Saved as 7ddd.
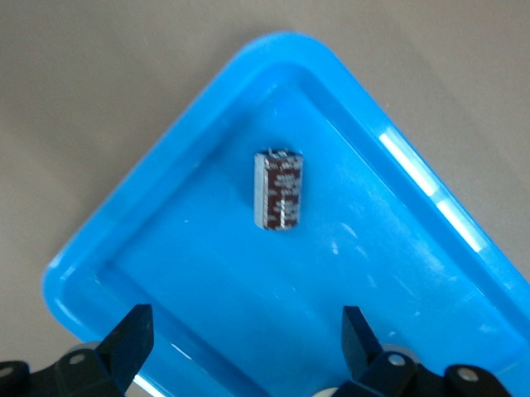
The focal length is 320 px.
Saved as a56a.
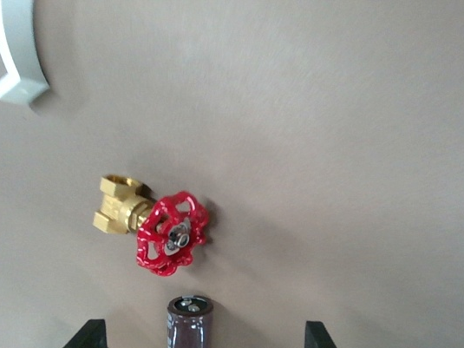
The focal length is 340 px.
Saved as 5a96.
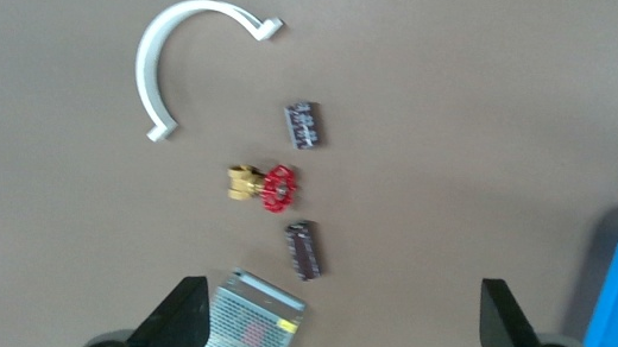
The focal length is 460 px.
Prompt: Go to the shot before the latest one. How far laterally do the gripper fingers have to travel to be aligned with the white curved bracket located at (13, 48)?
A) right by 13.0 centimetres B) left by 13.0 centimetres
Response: B

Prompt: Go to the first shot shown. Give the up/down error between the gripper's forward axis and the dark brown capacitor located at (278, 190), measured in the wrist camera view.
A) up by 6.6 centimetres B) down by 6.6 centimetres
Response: A

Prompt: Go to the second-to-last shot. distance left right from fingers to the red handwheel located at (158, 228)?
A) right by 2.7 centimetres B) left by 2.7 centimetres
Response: B

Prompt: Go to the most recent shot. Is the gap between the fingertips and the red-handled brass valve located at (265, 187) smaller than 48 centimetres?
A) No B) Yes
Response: B

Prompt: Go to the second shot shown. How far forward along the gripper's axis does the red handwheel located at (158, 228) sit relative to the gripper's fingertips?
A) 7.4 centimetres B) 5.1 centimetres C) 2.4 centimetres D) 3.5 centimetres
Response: C

